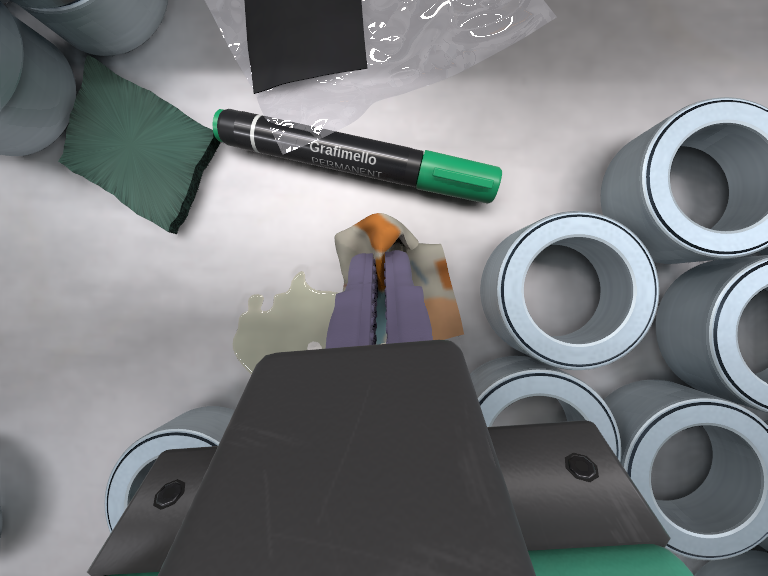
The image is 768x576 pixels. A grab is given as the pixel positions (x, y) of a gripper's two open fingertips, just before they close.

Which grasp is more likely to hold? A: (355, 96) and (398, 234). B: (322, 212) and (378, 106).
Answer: B

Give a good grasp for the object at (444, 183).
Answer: [[347, 198], [365, 123]]

